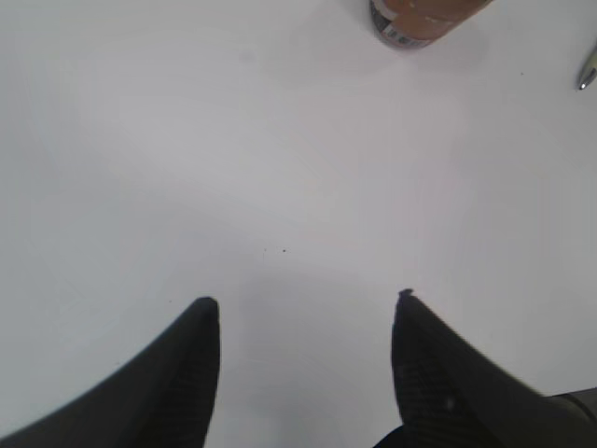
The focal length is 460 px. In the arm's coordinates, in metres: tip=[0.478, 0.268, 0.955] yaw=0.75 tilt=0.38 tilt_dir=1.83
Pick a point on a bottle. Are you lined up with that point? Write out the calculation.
Bottle: pixel (409, 23)
Going straight down, the gripper lands at: (251, 247)
Error right in the picture ≈ 0.088 m
Error up in the picture ≈ 0.135 m
Picture right, in the arm's axes = (cos(yaw), sin(yaw)) = (cos(0.75), sin(0.75)) = (0.732, 0.682)
Picture up, in the arm's axes = (-sin(yaw), cos(yaw)) = (-0.682, 0.732)
Move = error right * picture right + error up * picture up = 0.088 * (0.732, 0.682) + 0.135 * (-0.682, 0.732) = (-0.028, 0.159) m
Target = tip + move = (0.478, 0.268) + (-0.028, 0.159) = (0.450, 0.427) m
Distance to move = sqrt((-0.028)^2 + 0.159^2) = 0.161 m
Lined up (within 0.02 m)? 0.161 >= 0.02, so no
